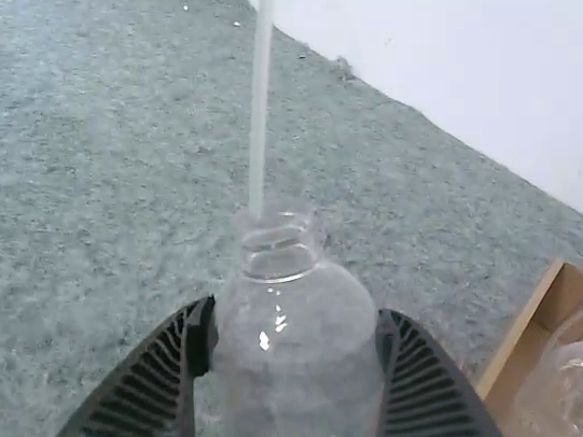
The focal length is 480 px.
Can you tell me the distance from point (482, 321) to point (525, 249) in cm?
9.1

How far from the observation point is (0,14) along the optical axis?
0.450 m

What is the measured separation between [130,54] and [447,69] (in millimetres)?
296

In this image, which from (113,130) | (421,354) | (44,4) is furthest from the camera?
(44,4)

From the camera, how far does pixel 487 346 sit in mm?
279

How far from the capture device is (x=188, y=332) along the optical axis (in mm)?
113

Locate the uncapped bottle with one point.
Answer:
[290, 316]

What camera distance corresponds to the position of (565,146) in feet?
1.342

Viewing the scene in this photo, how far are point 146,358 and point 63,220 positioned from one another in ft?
0.700

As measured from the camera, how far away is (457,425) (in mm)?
85

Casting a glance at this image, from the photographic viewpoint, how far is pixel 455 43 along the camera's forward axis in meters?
0.449

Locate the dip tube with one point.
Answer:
[261, 89]

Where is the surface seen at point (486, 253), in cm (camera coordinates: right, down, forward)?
(13.8, 2.5, 34.0)

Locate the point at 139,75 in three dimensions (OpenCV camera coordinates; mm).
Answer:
(-131, -123, 425)

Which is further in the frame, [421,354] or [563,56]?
[563,56]

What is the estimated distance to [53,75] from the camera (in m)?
0.397

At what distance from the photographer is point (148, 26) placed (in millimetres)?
491

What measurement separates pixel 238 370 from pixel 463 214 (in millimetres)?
287

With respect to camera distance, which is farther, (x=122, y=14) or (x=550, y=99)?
(x=122, y=14)
